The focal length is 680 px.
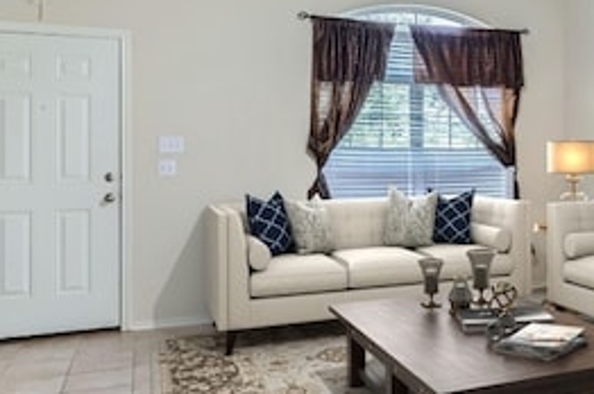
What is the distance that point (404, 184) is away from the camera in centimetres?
561

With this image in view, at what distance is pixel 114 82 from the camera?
5032mm

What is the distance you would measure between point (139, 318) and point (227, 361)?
3.72 feet

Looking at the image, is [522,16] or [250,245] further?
[522,16]

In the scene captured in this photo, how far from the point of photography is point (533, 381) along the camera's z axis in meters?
2.35

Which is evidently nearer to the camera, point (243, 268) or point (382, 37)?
point (243, 268)

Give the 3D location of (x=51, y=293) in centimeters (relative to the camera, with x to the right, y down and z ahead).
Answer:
(-155, 61, 504)

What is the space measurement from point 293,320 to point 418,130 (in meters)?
2.03

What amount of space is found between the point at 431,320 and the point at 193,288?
240cm

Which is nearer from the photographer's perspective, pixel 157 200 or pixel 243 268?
pixel 243 268

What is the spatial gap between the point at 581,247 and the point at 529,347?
2.04 metres

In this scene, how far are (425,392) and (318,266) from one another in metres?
2.14

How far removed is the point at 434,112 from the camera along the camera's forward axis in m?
5.62

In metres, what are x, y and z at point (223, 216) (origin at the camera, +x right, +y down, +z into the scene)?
(-0.41, 0.11, 4.36)

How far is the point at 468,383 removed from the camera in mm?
2342

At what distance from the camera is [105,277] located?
5106mm

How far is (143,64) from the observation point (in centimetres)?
508

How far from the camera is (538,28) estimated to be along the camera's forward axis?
18.6 feet

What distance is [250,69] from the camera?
5.25 meters

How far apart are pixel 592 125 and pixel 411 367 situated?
369cm

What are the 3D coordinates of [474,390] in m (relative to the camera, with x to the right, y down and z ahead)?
(0.62, 0.66, 2.30)
